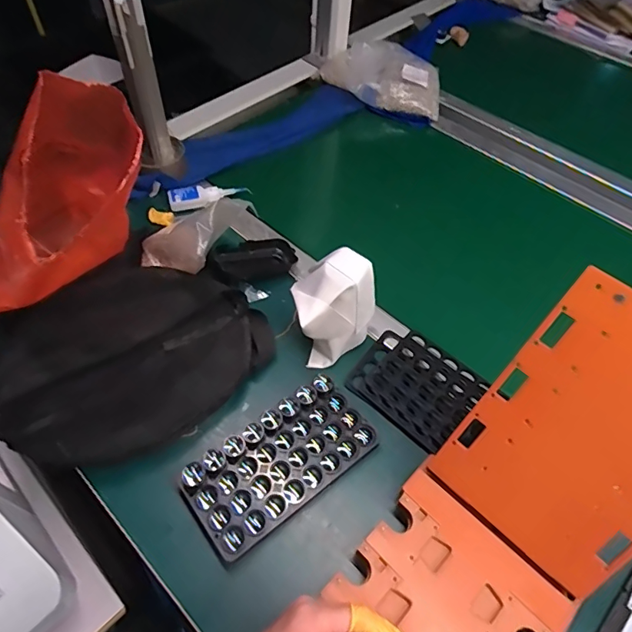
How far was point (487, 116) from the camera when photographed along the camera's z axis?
0.917 m

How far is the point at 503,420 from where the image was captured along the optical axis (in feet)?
1.381

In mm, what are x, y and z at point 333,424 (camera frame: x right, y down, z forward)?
(18, 117, 509)

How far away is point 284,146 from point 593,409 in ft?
2.288

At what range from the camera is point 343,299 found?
50.6cm

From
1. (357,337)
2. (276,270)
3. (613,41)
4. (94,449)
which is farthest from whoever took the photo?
(613,41)

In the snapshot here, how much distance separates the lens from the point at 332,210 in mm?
1076

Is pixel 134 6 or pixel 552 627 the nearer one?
pixel 552 627

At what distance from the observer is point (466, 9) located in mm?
1148

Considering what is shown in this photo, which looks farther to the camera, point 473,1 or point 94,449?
point 473,1

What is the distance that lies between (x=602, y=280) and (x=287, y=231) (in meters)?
0.777

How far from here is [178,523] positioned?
459mm

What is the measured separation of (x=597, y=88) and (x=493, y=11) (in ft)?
1.019

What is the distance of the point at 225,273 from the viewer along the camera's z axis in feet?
2.042

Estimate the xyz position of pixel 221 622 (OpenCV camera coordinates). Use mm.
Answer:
(-84, 273, 416)

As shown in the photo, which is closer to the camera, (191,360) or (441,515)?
(441,515)

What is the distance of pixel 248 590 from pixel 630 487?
337mm

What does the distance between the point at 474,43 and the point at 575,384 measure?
99.9 centimetres

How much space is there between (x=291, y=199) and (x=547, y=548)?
80.5 cm

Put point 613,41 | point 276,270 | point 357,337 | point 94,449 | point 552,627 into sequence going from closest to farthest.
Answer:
point 552,627
point 94,449
point 357,337
point 276,270
point 613,41

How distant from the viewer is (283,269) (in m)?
0.654

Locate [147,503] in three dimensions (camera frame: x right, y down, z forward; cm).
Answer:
(-16.9, 18.8, 46.5)

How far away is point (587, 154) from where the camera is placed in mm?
1161
